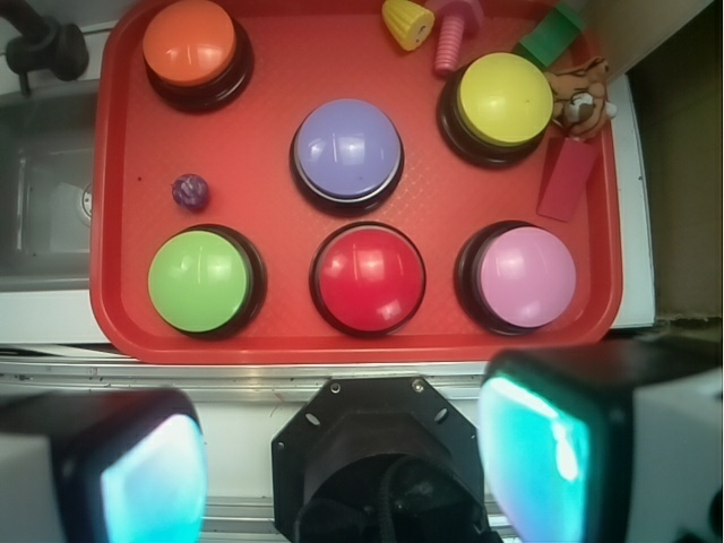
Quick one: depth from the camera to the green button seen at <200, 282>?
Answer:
25.1 cm
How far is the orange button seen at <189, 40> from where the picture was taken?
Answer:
25.8 cm
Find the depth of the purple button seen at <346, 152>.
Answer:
25.7 cm
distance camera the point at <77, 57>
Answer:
28.6 cm
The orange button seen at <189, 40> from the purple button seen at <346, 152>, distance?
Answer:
14.2 cm
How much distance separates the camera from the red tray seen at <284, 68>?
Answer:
29.5 cm
